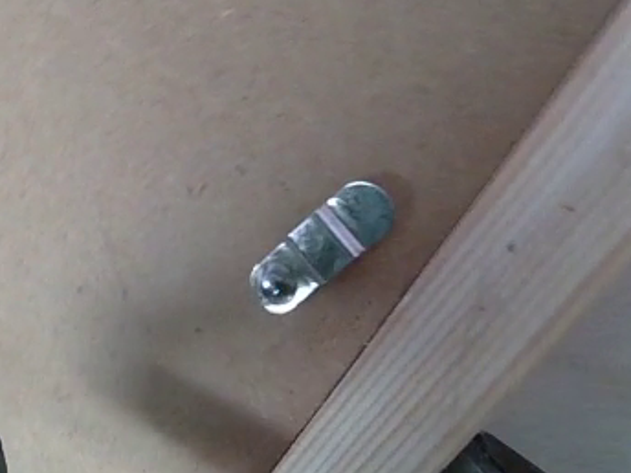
What distance is the spot at (558, 241) from the camera at? No need to be exact.
=> I'd estimate 89 millimetres.
When you look at this photo, can you tell me which of the two, the spot at (57, 376) or the spot at (578, 308), is positioned farther away from the camera that took it?
=> I'd go with the spot at (57, 376).
what's the real distance the spot at (191, 11) to the spot at (406, 442)
No need to be exact.
=> Straight line: 67 millimetres.
Depth of the spot at (406, 442) from the viewer? No need to be exact.
=> I'd estimate 98 millimetres.
